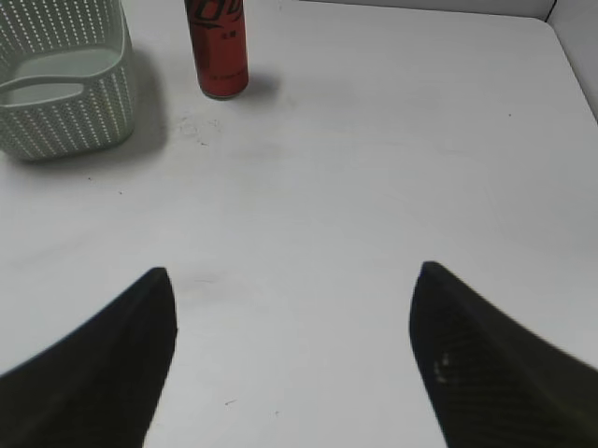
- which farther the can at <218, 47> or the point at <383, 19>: the point at <383, 19>
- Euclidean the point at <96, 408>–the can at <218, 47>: 46.3cm
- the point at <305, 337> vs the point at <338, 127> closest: the point at <305, 337>
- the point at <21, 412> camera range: 6.1cm
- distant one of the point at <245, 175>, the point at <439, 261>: the point at <245, 175>
